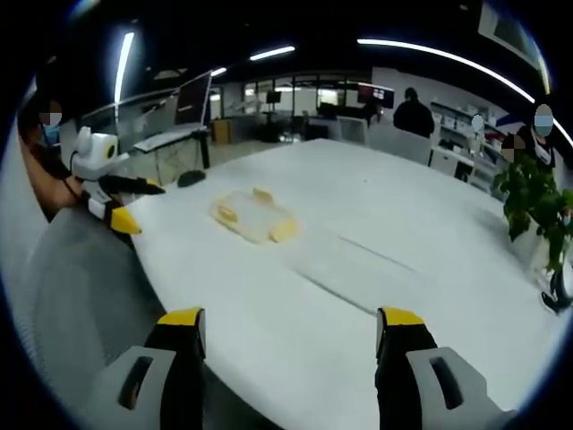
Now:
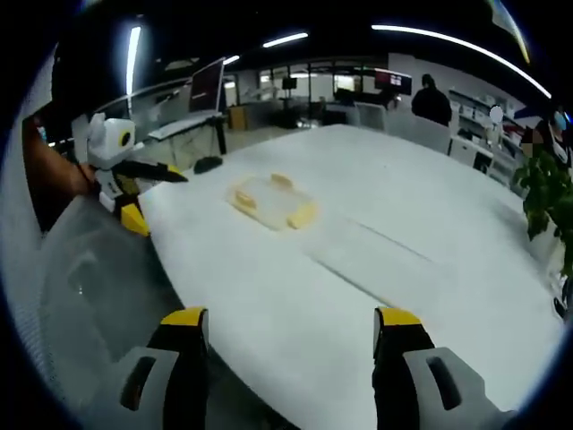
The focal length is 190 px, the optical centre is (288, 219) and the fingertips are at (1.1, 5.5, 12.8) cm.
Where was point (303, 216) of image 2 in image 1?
[284, 230]
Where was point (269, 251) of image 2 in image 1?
[251, 264]
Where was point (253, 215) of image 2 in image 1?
[235, 229]
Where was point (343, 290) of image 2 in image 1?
[329, 302]
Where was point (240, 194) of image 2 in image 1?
[222, 208]
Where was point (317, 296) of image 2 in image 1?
[302, 307]
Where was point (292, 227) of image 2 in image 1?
[273, 240]
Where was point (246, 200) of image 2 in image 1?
[228, 214]
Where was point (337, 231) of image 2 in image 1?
[318, 244]
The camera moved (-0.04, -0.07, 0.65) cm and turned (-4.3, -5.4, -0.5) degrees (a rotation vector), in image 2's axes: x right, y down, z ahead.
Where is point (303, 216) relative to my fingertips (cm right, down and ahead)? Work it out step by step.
In image 1: (284, 230)
Lens distortion: small
Corrected for the turn = (284, 230) rotated by (4.3, 5.4, 0.5) degrees = (302, 216)
Disparity in x = 302 - 303 = -1 px, too small to triangulate
Depth ≈ 32.3 cm
Right of the camera = (x - centre x) × depth / focal length = (303 - 288) × 32.3 / 190 = 2.5 cm
Down from the camera = (y - centre y) × depth / focal length = (216 - 219) × 32.3 / 190 = -0.5 cm
Offset = (right, down, depth) - fingertips = (2.5, -0.5, 32.3) - (1.1, 5.5, 12.8) = (1.4, -6.0, 19.5) cm
Would the fingertips close on that exact spot? no
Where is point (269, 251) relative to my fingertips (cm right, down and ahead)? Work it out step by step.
In image 1: (251, 264)
Lens distortion: small
Corrected for the turn = (251, 264) rotated by (4.3, 5.4, 0.5) degrees = (269, 248)
Disparity in y = 248 - 251 = -3 px, too small to triangulate
Depth ≈ 26.8 cm
Right of the camera = (x - centre x) × depth / focal length = (269 - 288) × 26.8 / 190 = -2.7 cm
Down from the camera = (y - centre y) × depth / focal length = (251 - 219) × 26.8 / 190 = 4.5 cm
Offset = (right, down, depth) - fingertips = (-2.7, 4.5, 26.8) - (1.1, 5.5, 12.8) = (-3.8, -1.0, 14.0) cm
Would the fingertips close on that exact spot? no
